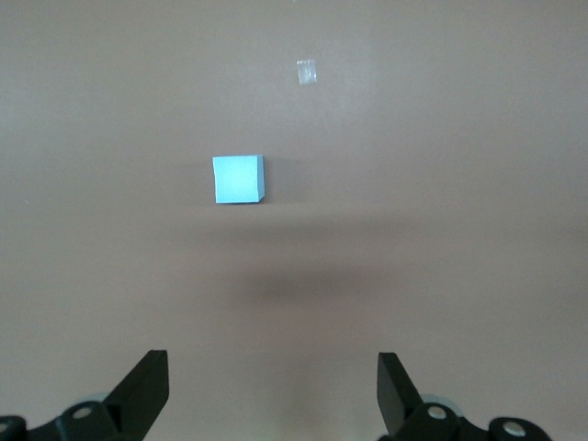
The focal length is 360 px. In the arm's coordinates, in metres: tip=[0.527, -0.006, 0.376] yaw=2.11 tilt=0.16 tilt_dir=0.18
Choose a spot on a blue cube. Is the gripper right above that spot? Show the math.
Blue cube: pixel (240, 179)
Going straight down, the gripper lands at: (304, 204)
Error right in the picture: about -0.084 m
Error up in the picture: about 0.046 m
Picture right, in the arm's axes = (cos(yaw), sin(yaw)) = (cos(2.11), sin(2.11)) = (-0.513, 0.858)
Picture up, in the arm's axes = (-sin(yaw), cos(yaw)) = (-0.858, -0.513)
Move = error right * picture right + error up * picture up = -0.084 * (-0.513, 0.858) + 0.046 * (-0.858, -0.513) = (0.004, -0.096) m
New position = tip + move = (0.527, -0.006) + (0.004, -0.096) = (0.531, -0.102) m
Length of the move = sqrt(0.004^2 + (-0.096)^2) = 0.096 m
Lined up (within 0.02 m)? 0.096 >= 0.02, so no
